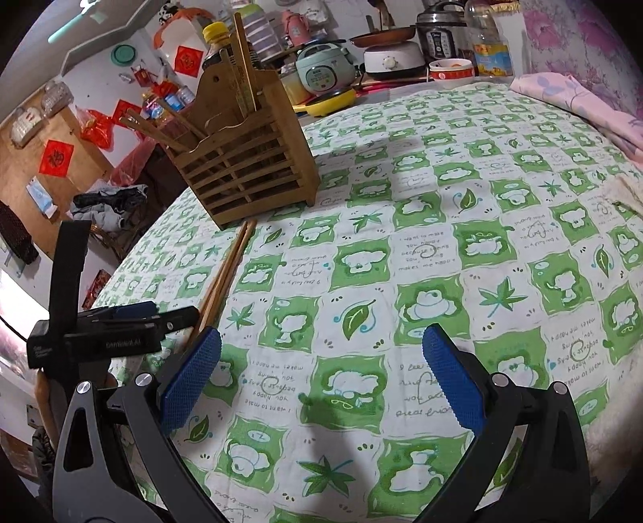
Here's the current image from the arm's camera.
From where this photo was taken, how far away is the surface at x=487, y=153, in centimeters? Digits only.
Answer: 20.9
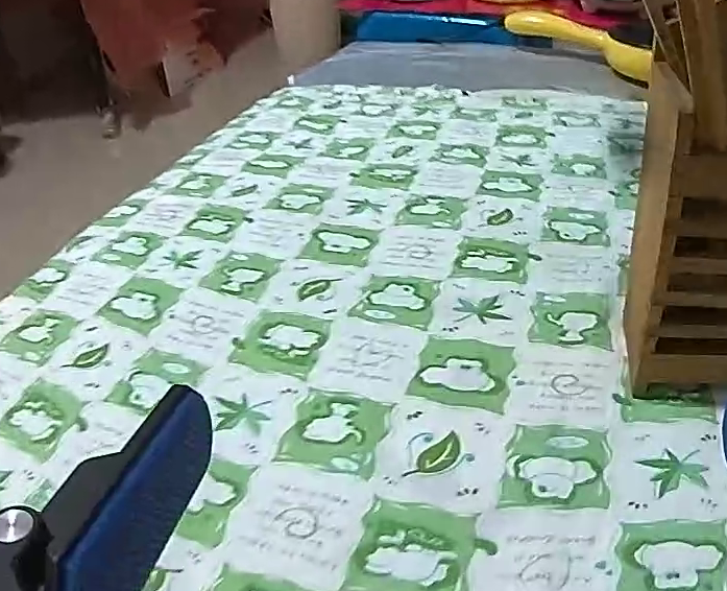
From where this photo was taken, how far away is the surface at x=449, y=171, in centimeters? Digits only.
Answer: 45.9
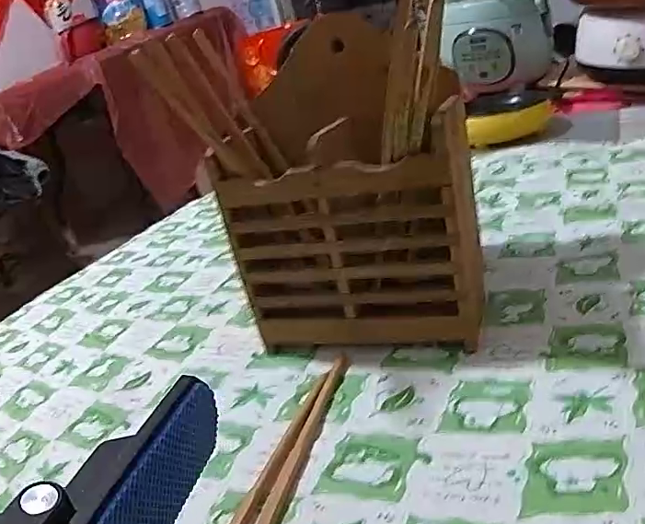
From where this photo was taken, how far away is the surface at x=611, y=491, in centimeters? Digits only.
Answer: 19.2
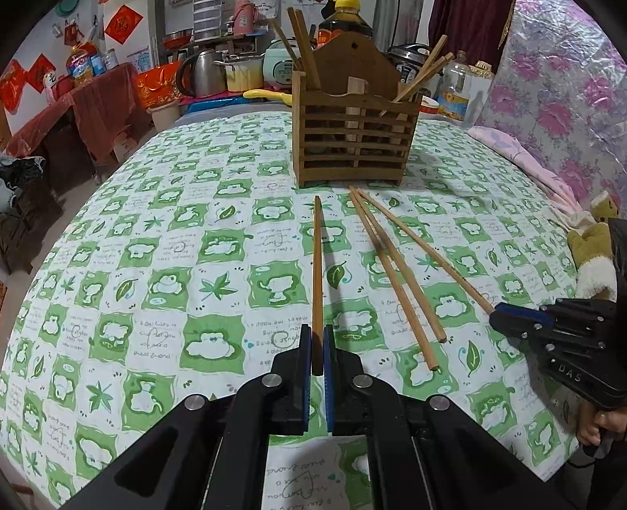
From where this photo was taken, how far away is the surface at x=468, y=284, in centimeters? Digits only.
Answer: 19.6
